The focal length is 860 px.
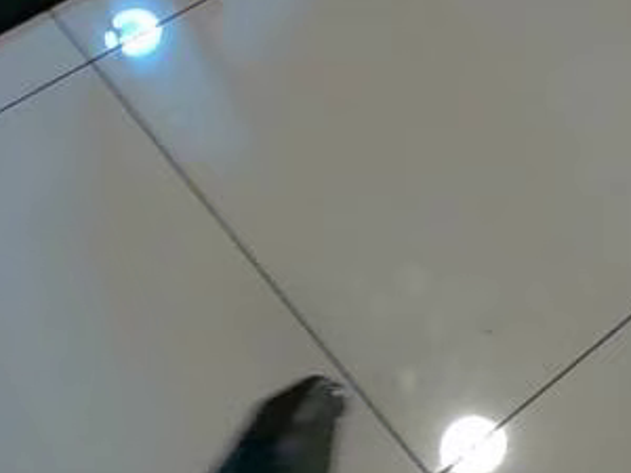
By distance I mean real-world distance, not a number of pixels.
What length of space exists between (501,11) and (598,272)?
33.1 cm

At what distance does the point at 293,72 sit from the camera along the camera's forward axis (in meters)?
0.94

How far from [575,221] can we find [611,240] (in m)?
0.04

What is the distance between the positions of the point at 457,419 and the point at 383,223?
209mm

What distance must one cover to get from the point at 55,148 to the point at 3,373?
0.23 meters

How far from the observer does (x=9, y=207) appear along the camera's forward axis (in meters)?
0.89

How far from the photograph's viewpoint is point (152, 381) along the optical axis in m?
0.81

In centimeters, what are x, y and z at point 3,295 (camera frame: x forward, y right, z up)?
(85.4, -28.3, -5.7)

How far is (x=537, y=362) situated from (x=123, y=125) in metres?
0.48

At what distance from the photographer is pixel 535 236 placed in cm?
84.6

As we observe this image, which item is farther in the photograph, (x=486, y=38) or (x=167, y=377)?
(x=486, y=38)

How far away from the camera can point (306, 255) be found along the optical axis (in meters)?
0.85

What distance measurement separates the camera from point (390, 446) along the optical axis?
768 mm

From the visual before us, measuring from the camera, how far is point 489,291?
82.5 cm

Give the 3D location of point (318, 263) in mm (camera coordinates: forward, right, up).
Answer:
(847, 6, -28)

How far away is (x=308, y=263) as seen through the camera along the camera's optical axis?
847 mm

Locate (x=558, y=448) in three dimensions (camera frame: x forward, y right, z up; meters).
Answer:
(0.756, 0.222, -0.195)

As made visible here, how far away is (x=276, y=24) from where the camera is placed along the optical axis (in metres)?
0.97

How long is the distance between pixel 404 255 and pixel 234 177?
18.8 cm
